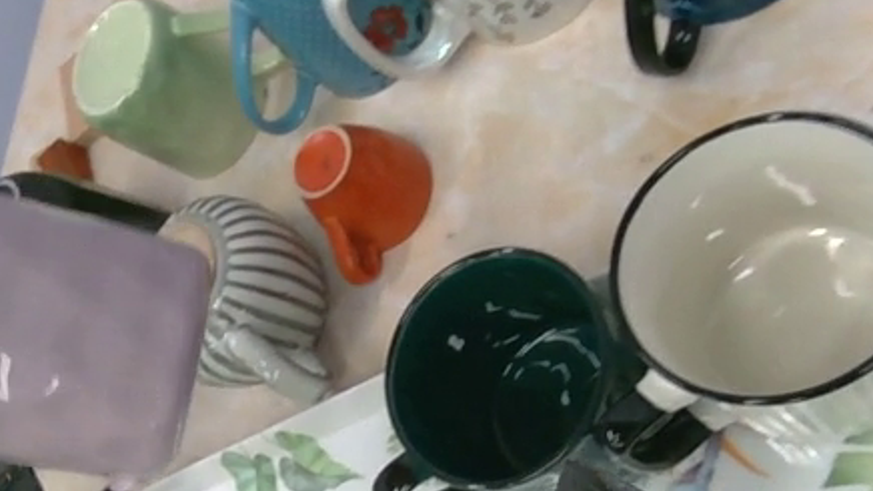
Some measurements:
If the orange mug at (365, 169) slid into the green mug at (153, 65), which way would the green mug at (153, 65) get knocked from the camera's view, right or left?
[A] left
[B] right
[A]
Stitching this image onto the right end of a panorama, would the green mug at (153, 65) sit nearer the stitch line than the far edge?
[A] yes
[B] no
[A]
